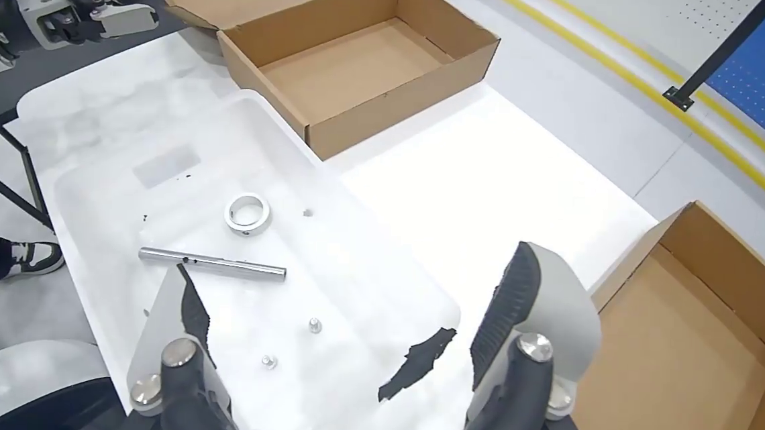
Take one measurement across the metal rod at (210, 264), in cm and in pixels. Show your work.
Actual size ≈ 15.0 cm
Edge pixels: (138, 254), (285, 276)
Apparent size = √((285 - 138)² + (276 - 254)²) = 149 px
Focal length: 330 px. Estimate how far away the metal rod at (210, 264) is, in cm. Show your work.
Depth = focal length · actual size / apparent size = 330 · 15.0 / 149 = 33.2 cm
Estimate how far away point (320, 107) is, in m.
0.45
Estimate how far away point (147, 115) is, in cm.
41.6
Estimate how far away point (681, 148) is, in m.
1.19
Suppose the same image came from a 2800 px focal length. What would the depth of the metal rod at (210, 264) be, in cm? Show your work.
Depth = focal length · actual size / apparent size = 2800 · 15.0 / 149 = 281.9 cm
